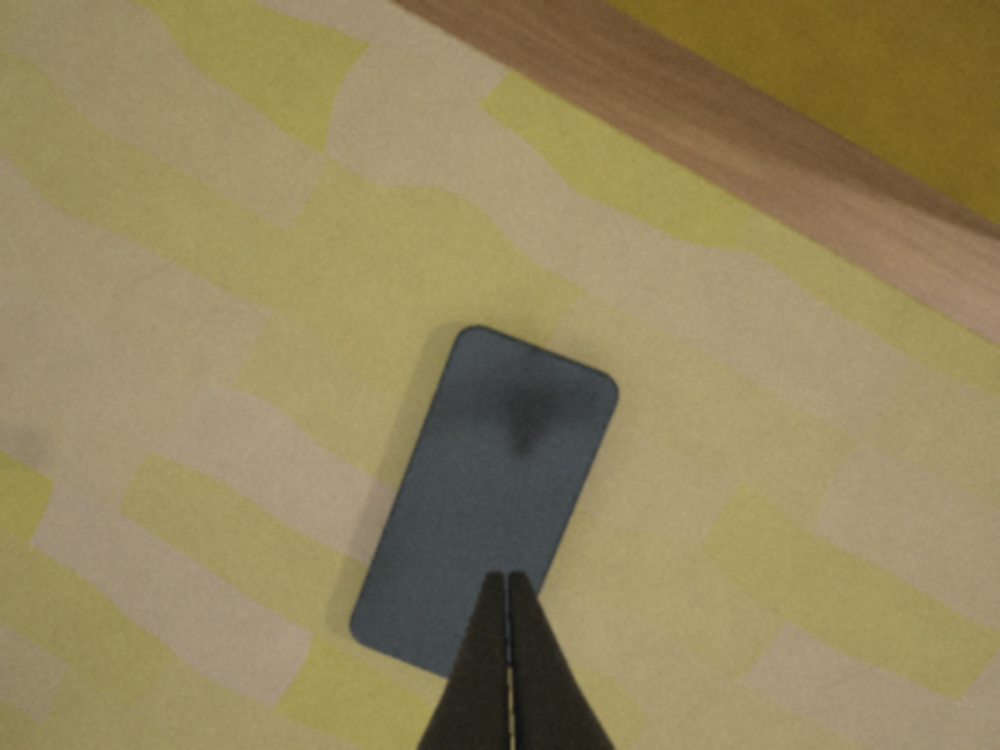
From the current fingertip position, the phone near x=481, y=491 is reached by moving one centimetre to the left, one centimetre up and ten centimetres forward.
Counting only the direction the gripper points, the spot at pixel x=887, y=301 is ahead of the jaw tips by nine centimetres.
The straight-line distance between the gripper tips and the spot at pixel x=131, y=500 is twenty-one centimetres.
The arm's lateral step to align the jaws with the spot at pixel x=887, y=301 is sixteen centimetres to the right.
Lining up the fingers on the spot at pixel x=241, y=438 means moving them twelve centimetres to the left and three centimetres up.
Moving straight along its axis, the tool tip reaches the level of the spot at pixel x=241, y=438 after eleven centimetres.
